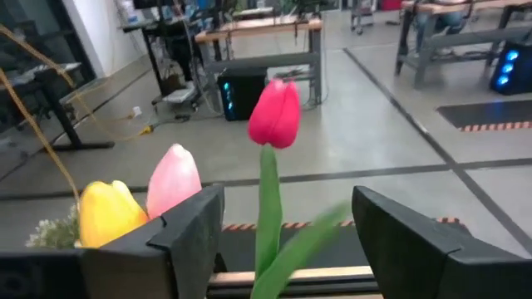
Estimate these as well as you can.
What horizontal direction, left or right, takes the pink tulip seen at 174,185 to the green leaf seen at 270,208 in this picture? right
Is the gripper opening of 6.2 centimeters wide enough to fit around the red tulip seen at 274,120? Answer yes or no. yes
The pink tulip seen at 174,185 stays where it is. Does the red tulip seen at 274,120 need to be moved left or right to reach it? left
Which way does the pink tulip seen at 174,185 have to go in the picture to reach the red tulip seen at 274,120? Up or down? up
